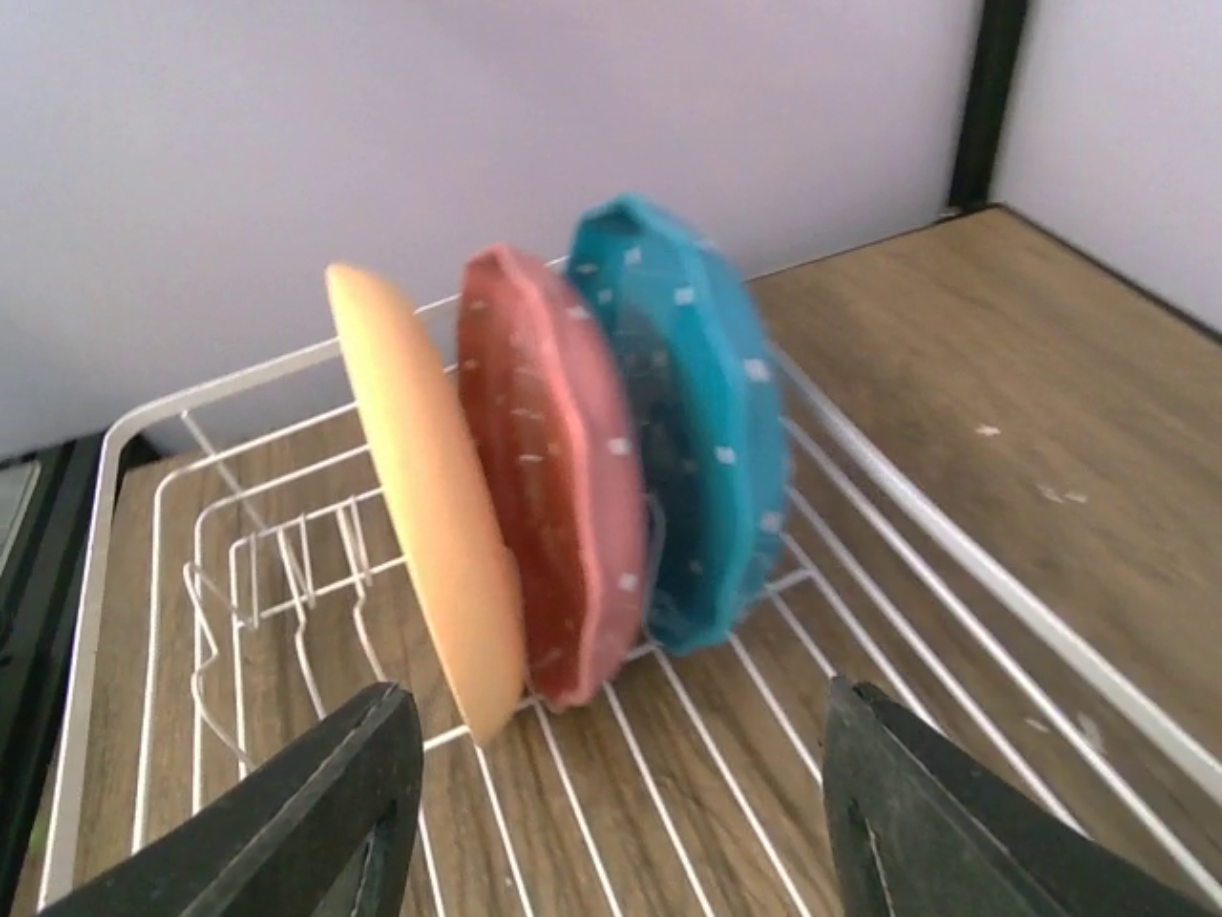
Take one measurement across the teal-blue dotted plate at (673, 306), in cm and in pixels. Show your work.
Physical size ≈ 16.1 cm
Edges: (643, 199), (740, 618)
Apparent size = √((740 − 643)² + (618 − 199)²) = 430 px
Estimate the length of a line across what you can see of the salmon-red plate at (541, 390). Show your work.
Physical size ≈ 16.1 cm
Edges: (505, 245), (610, 674)
Apparent size = √((610 − 505)² + (674 − 245)²) = 442 px
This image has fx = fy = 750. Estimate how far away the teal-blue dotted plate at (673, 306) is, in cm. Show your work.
Depth = focal length × physical size ÷ apparent size = 750 × 16.1 ÷ 430 = 28.1 cm
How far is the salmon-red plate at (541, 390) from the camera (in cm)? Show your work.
Depth = focal length × physical size ÷ apparent size = 750 × 16.1 ÷ 442 = 27.3 cm
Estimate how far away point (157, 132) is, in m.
0.456
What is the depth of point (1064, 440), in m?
0.419
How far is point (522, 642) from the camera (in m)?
0.261
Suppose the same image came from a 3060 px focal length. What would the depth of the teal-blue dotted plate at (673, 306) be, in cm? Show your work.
Depth = focal length × physical size ÷ apparent size = 3060 × 16.1 ÷ 430 = 114.6 cm
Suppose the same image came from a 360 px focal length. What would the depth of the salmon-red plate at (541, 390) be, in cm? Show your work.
Depth = focal length × physical size ÷ apparent size = 360 × 16.1 ÷ 442 = 13.1 cm
